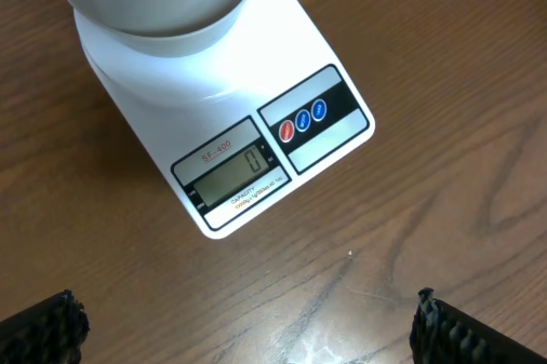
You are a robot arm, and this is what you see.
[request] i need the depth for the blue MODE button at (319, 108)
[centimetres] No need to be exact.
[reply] 25
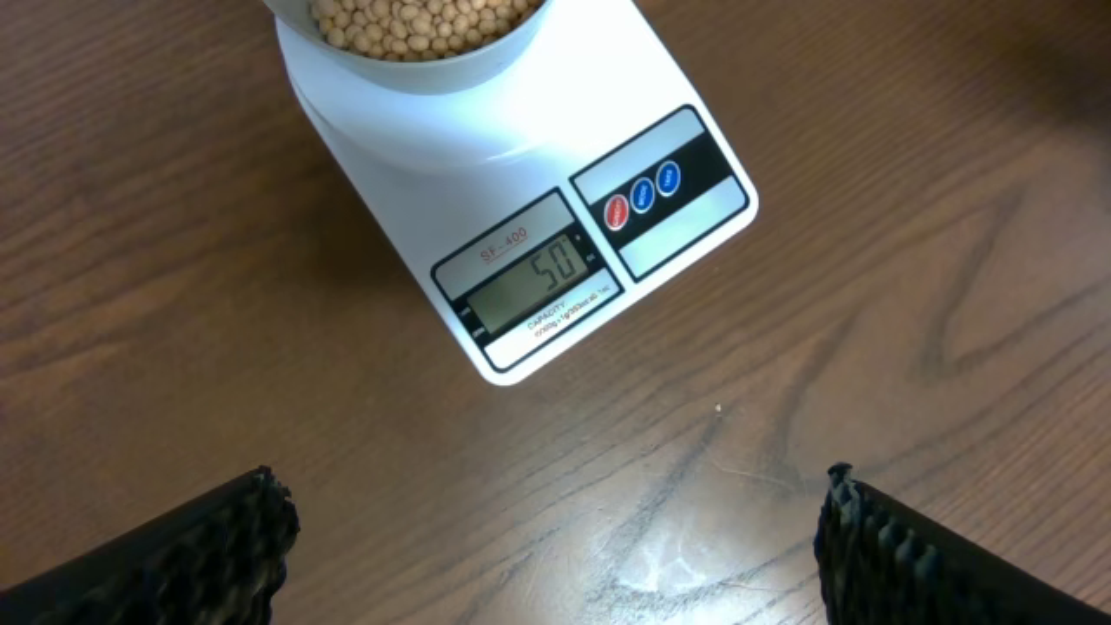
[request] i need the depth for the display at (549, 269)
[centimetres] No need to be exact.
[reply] 25
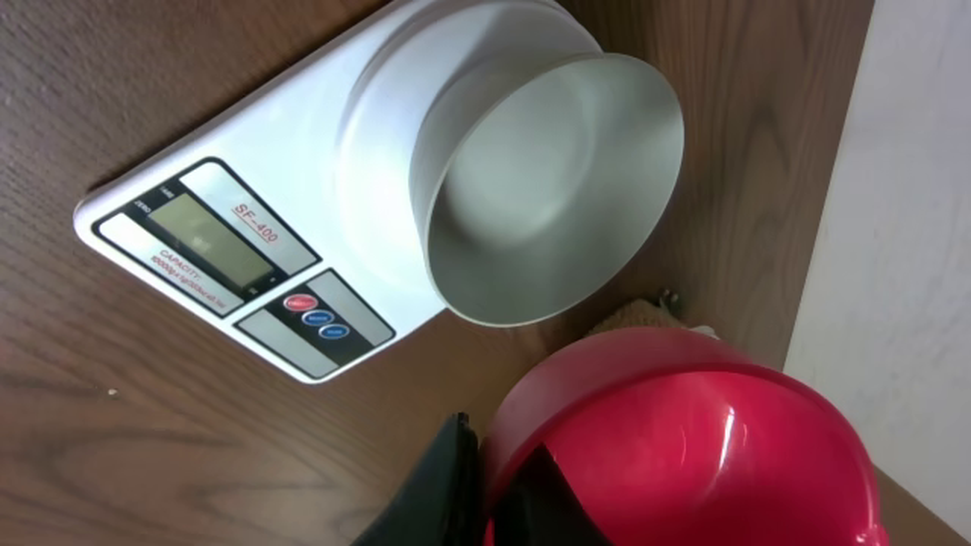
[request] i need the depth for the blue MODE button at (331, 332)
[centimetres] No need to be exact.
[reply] 26
